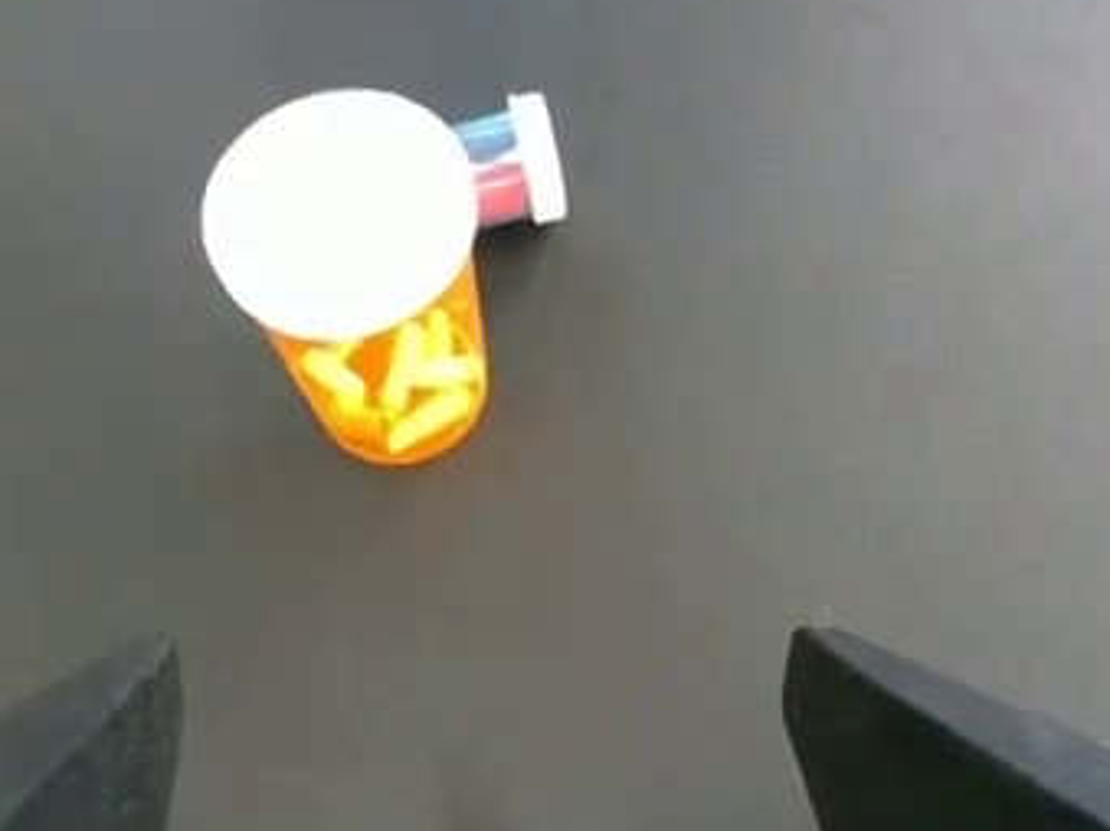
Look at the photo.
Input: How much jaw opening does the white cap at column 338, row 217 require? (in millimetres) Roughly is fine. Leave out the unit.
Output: 45
